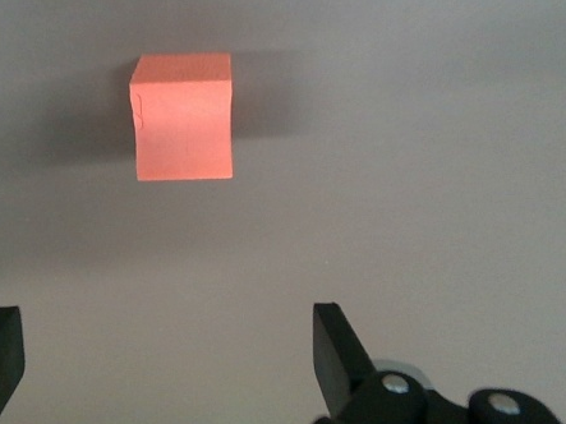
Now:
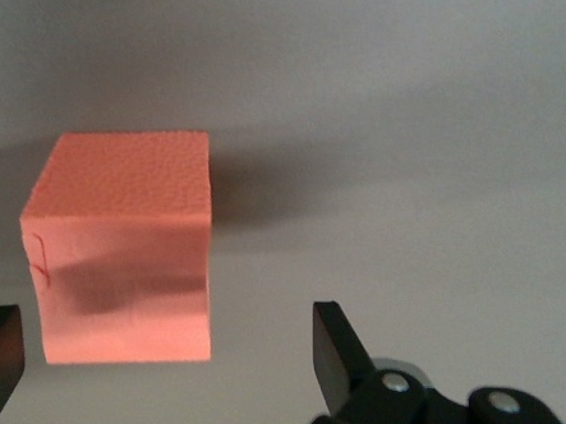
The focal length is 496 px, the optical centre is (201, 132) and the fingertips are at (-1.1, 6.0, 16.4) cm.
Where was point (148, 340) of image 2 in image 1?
[197, 162]
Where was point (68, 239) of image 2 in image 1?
[154, 96]
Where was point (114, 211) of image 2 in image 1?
[179, 80]
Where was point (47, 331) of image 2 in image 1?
[139, 157]
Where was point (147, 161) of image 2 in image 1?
[196, 63]
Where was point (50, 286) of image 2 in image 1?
[143, 126]
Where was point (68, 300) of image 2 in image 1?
[152, 135]
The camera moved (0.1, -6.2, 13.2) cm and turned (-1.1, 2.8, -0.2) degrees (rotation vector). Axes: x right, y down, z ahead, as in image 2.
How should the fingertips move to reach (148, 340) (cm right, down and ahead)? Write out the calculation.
Match in image 1: (197, 162)
Lens distortion: small
Without the rotation = (197, 162) rotated by (1.1, -2.8, 0.2) degrees = (173, 152)
Shift in y = 152 - 340 = -188 px
Pixels from centre = 152 - 132 = 20 px
Depth = (focal length × move down - pixels from centre × move ahead) / shift = (496 × (-6.2) - 20 × 13.2) / (-188) = (-3075.2 - 264) / (-188) = -3339.2 / (-188) = 17.8 cm
Right of the camera = (x - centre x) × depth / focal length = (148 - 201) × 17.8 / 496 = -1.9 cm
Down from the camera = (y - centre y) × depth / focal length = (340 - 132) × 17.8 / 496 = 7.5 cm
Offset = (right, down, depth) - fingertips = (-1.9, 7.5, 17.8) - (-1.1, 6.0, 16.4) = (-0.8, 1.5, 1.4) cm
Would the fingertips close on that exact spot? maybe
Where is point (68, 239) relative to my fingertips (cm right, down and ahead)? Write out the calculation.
Match in image 1: (154, 96)
Lens distortion: small
Without the rotation = (154, 96) rotated by (1.1, -2.8, 0.2) degrees = (129, 86)
Shift in y = 86 - 239 = -153 px
Pixels from centre = 86 - 132 = -46 px
Depth = (focal length × move down - pixels from centre × move ahead) / shift = (496 × (-6.2) - (-46) × 13.2) / (-153) = (-3075.2 - (-607.2)) / (-153) = -2468 / (-153) = 16.1 cm
Right of the camera = (x - centre x) × depth / focal length = (68 - 201) × 16.1 / 496 = -4.3 cm
Down from the camera = (y - centre y) × depth / focal length = (239 - 132) × 16.1 / 496 = 3.5 cm
Offset = (right, down, depth) - fingertips = (-4.3, 3.5, 16.1) - (-1.1, 6.0, 16.4) = (-3.2, -2.5, -0.3) cm
Would the fingertips close on that exact spot? no
